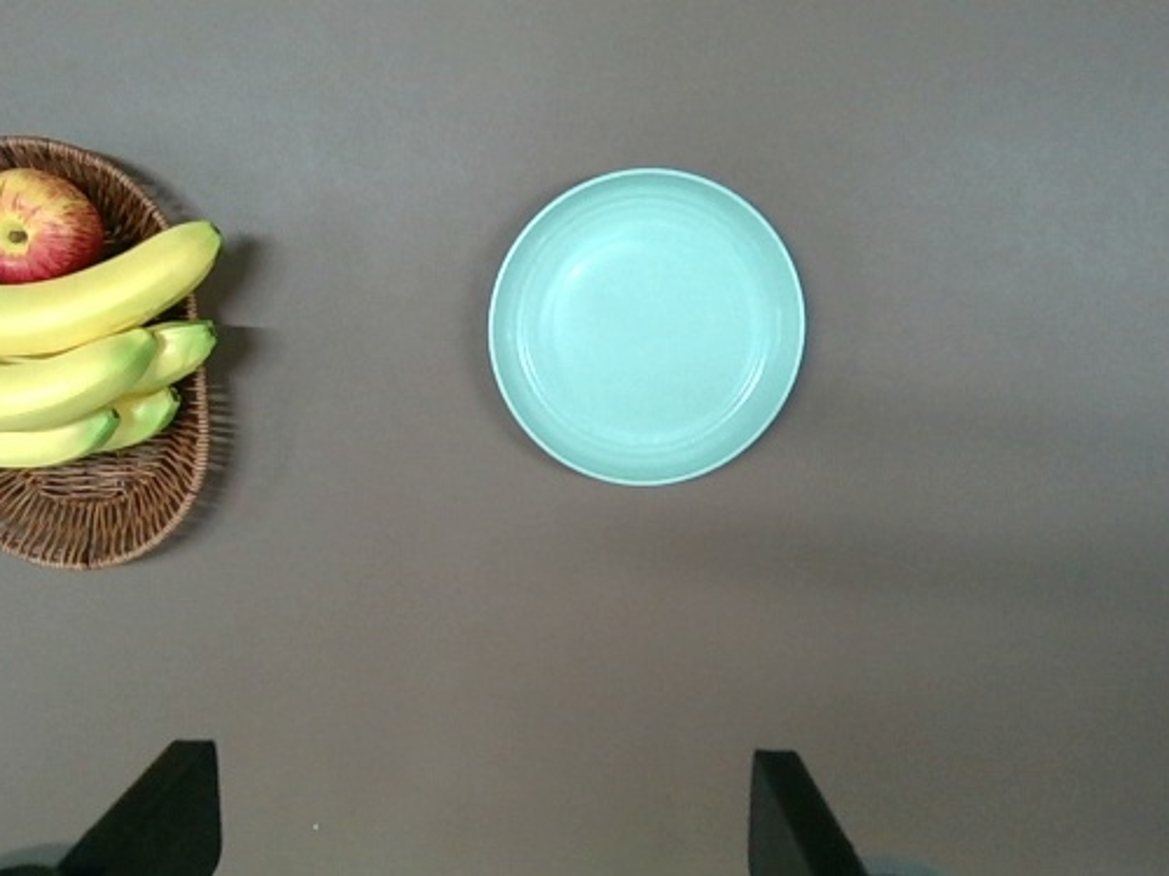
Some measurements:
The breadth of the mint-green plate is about 20.1 cm.
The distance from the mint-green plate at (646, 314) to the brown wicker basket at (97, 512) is 40.2 cm.
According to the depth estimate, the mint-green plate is 59.3 cm from the camera.
